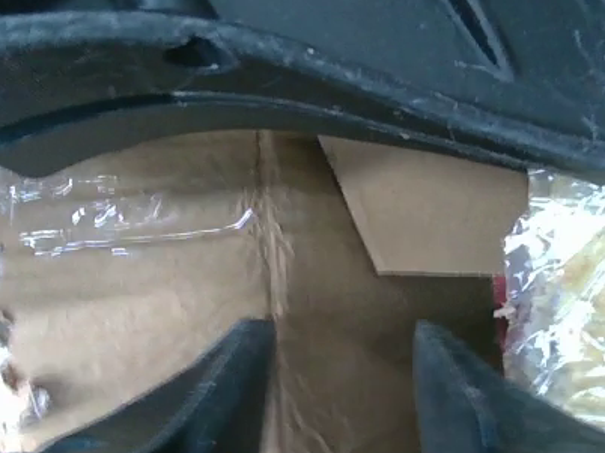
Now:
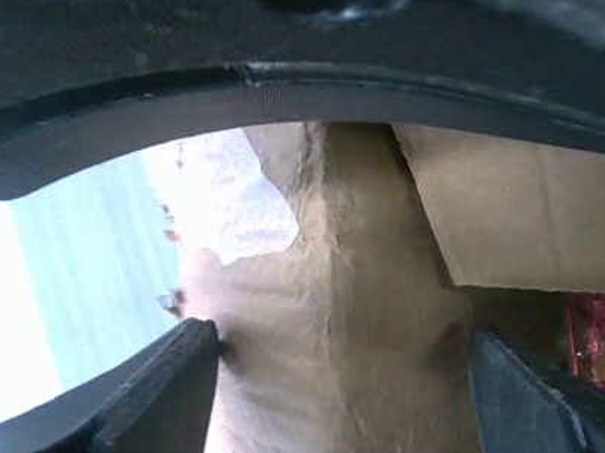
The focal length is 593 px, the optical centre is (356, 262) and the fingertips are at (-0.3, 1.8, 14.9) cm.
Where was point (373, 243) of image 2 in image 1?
[311, 233]
